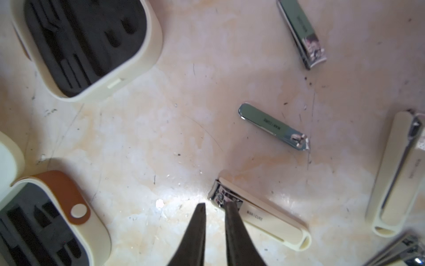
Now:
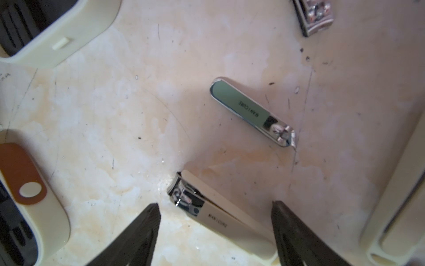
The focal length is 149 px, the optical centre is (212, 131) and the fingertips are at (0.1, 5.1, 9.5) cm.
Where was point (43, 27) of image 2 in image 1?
[98, 70]
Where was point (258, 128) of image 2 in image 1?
[281, 137]
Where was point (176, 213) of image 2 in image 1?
[213, 216]
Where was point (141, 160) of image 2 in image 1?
[180, 173]
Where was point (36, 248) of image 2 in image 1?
[87, 265]
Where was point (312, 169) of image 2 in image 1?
[323, 165]
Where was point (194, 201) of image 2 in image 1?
[233, 202]
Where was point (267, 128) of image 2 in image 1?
[288, 137]
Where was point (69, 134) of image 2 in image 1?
[113, 157]
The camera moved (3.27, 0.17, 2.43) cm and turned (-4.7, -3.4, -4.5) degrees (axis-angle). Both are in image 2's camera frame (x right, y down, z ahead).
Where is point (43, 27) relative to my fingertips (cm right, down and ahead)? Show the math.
Match in image 1: (98, 70)
Lens distortion: small
Without the rotation = (98, 70) rotated by (4.7, 3.4, 4.5) degrees = (113, 50)
Disparity in x = 113 − 43 = 70 px
Pixels from centre = 113 − 212 = -99 px
Depth = (focal length × move right − pixels from centre × move ahead) / disparity = (149 × 3.27 − (-99) × 2.43) / 70 = (487.23 − (-240.57)) / 70 = 727.8 / 70 = 10.4 cm
Right of the camera ≈ -11.8 cm
Down from the camera ≈ -6.8 cm
Offset = (right, down, depth) − fingertips = (-11.8, -6.8, 10.4) − (0.1, 5.1, 9.5) = (-11.9, -11.9, 0.9) cm
Between the fingers? no
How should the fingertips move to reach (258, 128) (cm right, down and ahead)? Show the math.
Match in image 1: (281, 137)
Lens distortion: small
Without the rotation = (281, 137) rotated by (4.7, 3.4, 4.5) degrees = (292, 131)
Disparity in x = 292 − 258 = 34 px
Pixels from centre = 292 − 212 = 80 px
Depth = (focal length × move right − pixels from centre × move ahead) / disparity = (149 × 3.27 − 80 × 2.43) / 34 = (487.23 − 194.4) / 34 = 292.83 / 34 = 8.6 cm
Right of the camera = (x − centre x) × depth / focal length = (258 − 212) × 8.6 / 149 = 2.7 cm
Down from the camera = (y − centre y) × depth / focal length = (128 − 131) × 8.6 / 149 = -0.2 cm
Offset = (right, down, depth) − fingertips = (2.7, -0.2, 8.6) − (0.1, 5.1, 9.5) = (2.6, -5.3, -0.9) cm
Between the fingers? no
